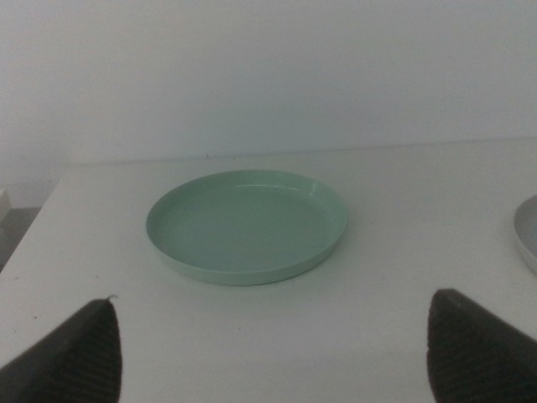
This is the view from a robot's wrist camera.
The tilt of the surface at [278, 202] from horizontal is 2°.
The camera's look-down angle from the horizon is 29°.
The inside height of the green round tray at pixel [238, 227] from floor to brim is 16 mm.
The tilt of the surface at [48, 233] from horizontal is 0°.
